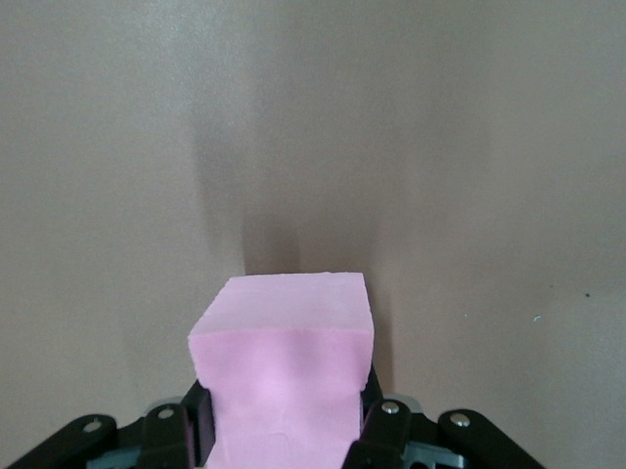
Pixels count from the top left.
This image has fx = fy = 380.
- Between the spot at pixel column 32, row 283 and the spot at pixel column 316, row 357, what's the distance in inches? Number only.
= 6.4
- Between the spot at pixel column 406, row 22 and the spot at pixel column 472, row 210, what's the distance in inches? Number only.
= 3.9
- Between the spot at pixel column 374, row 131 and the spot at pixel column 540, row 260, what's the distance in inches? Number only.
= 4.5
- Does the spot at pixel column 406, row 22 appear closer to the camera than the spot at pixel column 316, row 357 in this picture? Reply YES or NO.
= NO
